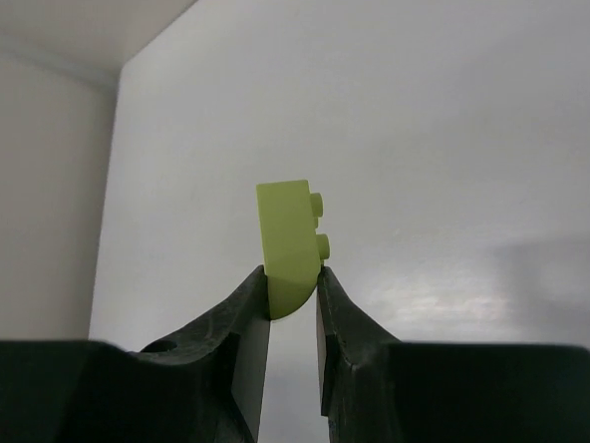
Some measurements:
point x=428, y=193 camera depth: 0.298 m
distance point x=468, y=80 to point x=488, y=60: 0.019 m
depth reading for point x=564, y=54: 0.249 m
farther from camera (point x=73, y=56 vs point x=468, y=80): point x=73, y=56
